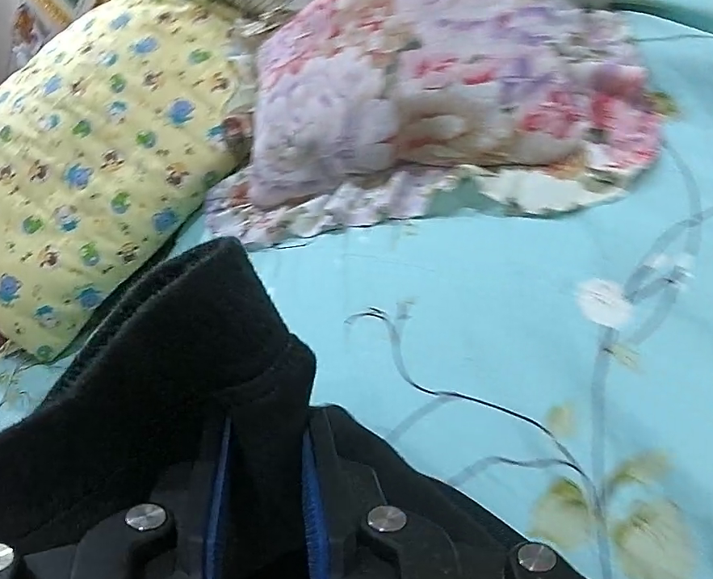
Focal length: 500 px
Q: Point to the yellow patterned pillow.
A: (x=81, y=166)
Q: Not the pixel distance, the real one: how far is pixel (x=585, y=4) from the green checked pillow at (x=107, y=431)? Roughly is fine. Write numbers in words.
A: No green checked pillow visible
